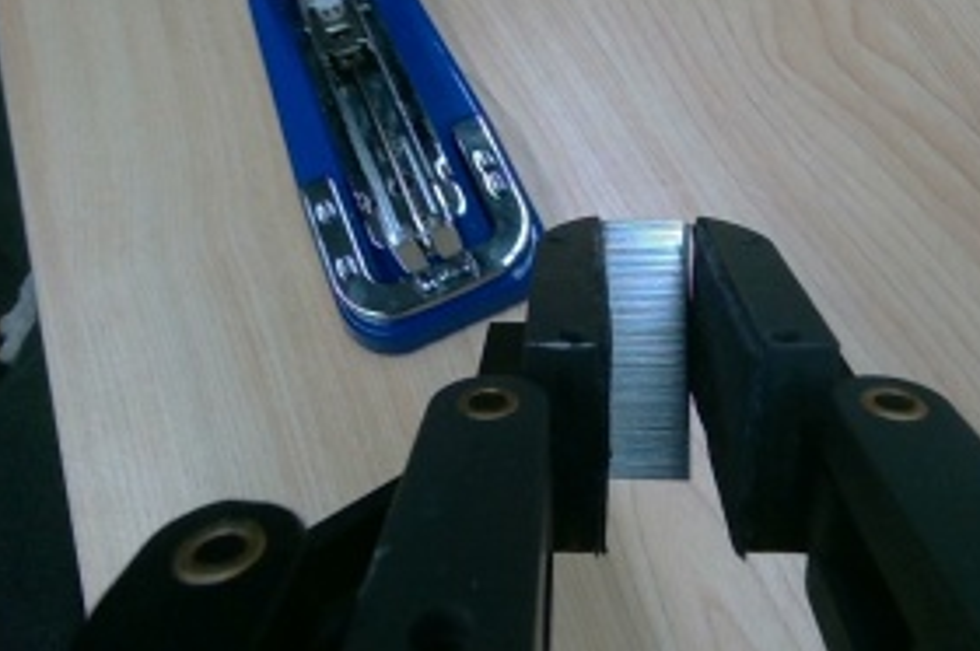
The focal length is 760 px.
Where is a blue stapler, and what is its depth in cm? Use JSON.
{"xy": [421, 218], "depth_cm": 19.3}
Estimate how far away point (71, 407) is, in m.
0.195
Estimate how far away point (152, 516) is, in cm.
18.3
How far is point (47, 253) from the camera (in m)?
0.214
